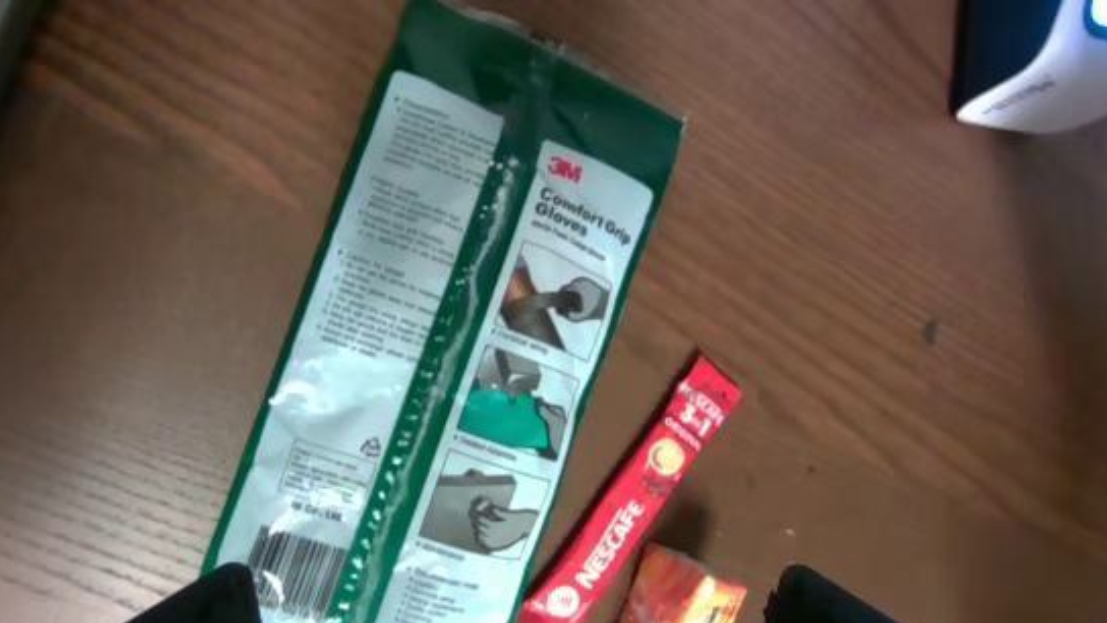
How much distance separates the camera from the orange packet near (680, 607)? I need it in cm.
Approximately 28.5cm.
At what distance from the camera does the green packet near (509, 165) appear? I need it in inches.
It's roughly 11.2in from the lens.
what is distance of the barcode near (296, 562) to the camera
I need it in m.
0.268m or so.
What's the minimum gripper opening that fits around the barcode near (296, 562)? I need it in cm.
Somewhere near 3.6cm.
